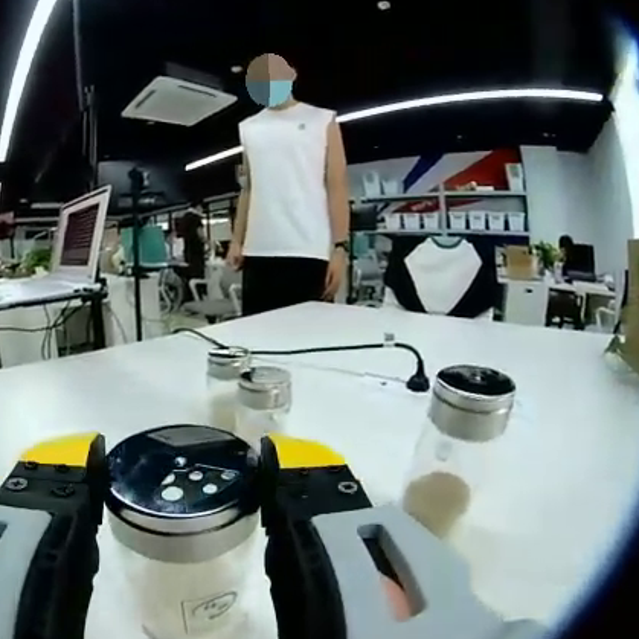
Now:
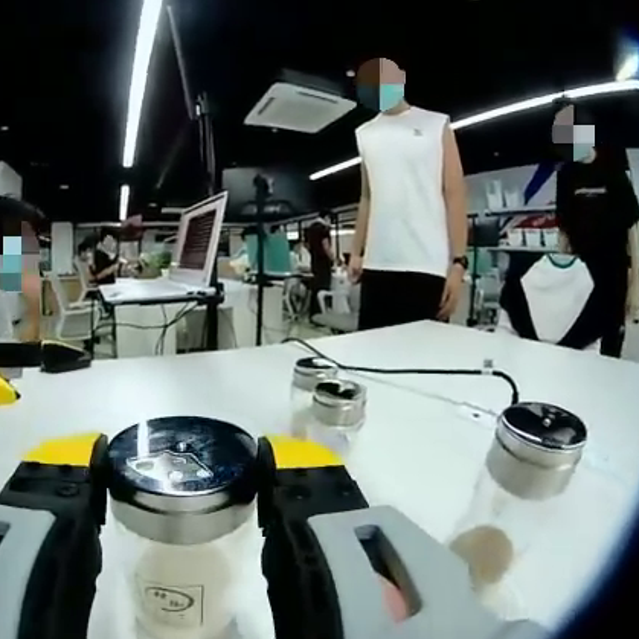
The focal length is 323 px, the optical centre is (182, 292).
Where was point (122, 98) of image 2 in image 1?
[2, 92]
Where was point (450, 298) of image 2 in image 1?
[333, 279]
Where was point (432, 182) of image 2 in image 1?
[315, 173]
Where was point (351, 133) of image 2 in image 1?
[234, 127]
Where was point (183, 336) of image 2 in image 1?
[62, 333]
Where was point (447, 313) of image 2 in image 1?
[331, 293]
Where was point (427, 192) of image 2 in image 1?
[310, 182]
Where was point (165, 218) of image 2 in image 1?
[37, 214]
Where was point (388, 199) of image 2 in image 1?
[270, 189]
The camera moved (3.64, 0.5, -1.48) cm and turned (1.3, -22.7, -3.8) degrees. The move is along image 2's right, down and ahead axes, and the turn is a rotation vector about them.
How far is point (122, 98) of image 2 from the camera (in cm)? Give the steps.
Same point in image 1: (2, 92)
Lens distortion: too large to triangulate
Depth ≈ 296.1 cm
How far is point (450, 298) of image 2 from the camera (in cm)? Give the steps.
Same point in image 1: (333, 279)
Lens distortion: too large to triangulate
Depth ≈ 82.6 cm
